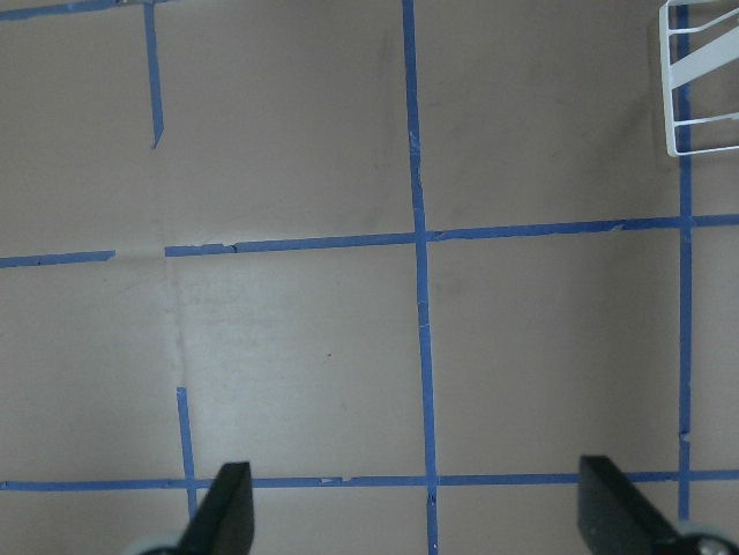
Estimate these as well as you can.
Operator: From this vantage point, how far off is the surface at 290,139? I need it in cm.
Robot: 50.9
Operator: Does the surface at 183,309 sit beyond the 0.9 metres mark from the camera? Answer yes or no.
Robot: no
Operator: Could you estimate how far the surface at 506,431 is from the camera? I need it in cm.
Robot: 51.9
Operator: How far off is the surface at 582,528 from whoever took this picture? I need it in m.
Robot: 0.143
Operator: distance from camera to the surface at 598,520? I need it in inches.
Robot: 5.2
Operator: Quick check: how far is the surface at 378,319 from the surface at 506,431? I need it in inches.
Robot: 6.5
